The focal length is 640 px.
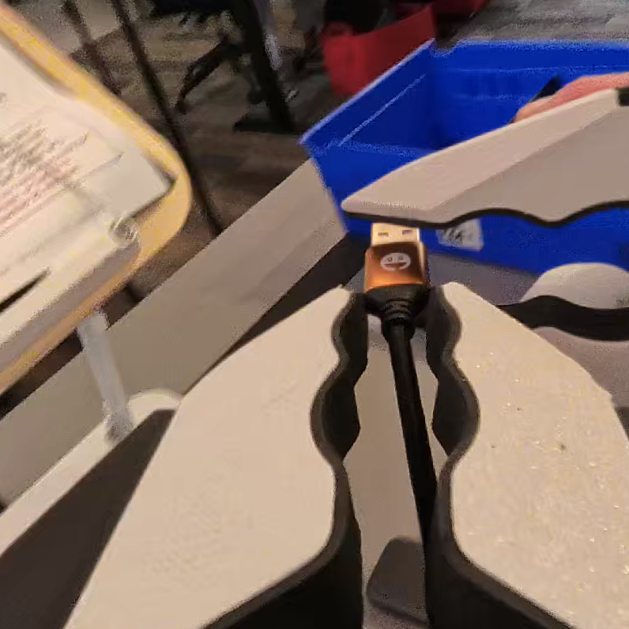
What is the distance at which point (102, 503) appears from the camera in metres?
0.081

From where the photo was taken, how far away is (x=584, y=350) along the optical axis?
0.137m

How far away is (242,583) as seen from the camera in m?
0.069

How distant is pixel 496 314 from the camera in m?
0.111

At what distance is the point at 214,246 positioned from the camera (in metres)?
0.675

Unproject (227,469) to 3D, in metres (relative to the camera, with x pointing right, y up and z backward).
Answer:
(-0.010, -0.021, -0.084)

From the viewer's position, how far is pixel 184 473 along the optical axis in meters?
0.084

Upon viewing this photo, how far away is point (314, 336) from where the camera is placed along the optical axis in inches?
4.33

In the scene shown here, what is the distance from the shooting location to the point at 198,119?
10.557ft

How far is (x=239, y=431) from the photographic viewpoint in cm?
9.0
